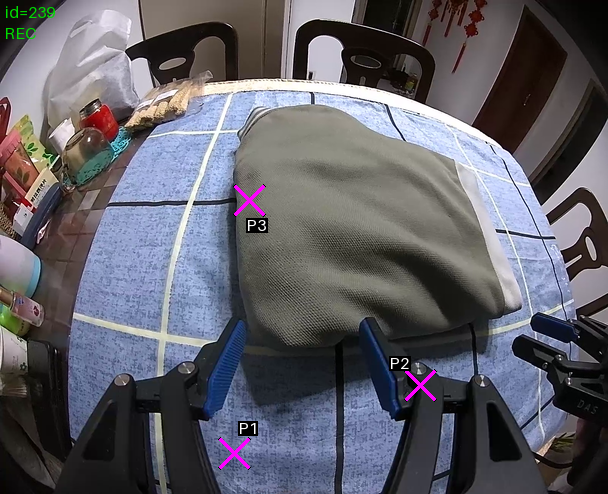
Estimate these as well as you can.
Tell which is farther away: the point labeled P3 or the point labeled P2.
The point labeled P3.
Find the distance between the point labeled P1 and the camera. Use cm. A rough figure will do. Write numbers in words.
Fourteen centimetres.
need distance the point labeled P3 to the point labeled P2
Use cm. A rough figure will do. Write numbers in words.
Fifteen centimetres.
